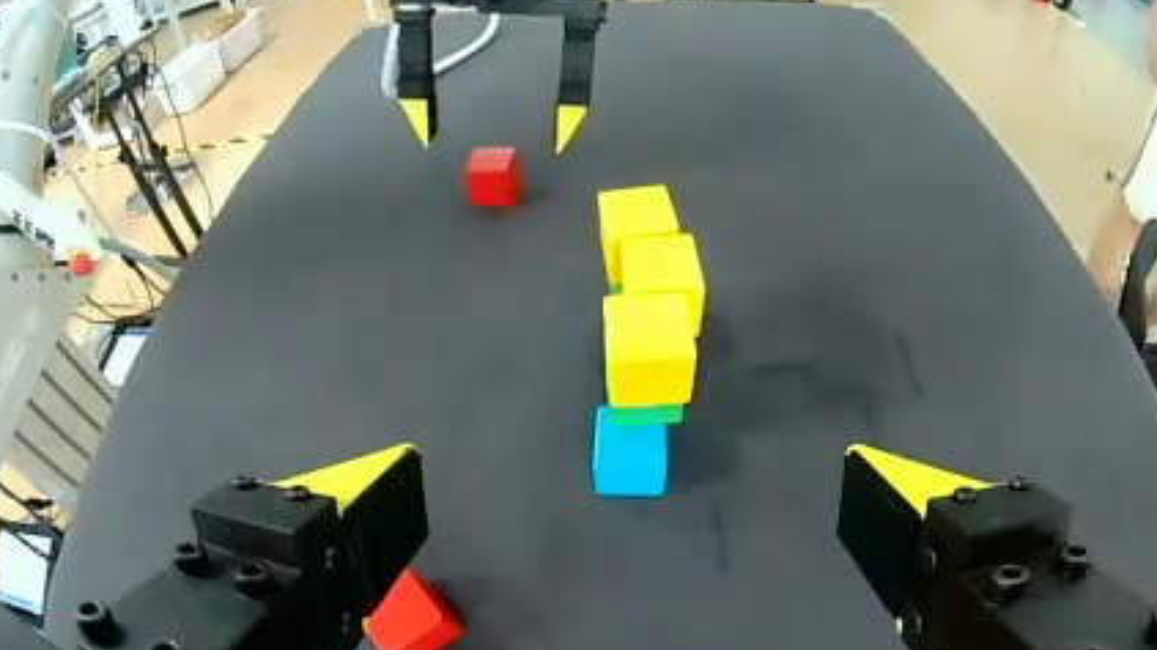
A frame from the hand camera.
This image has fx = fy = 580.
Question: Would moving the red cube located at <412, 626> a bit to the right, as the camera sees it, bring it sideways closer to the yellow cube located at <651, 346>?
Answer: yes

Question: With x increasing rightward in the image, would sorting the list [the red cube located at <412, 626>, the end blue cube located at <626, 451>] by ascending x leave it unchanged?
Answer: yes

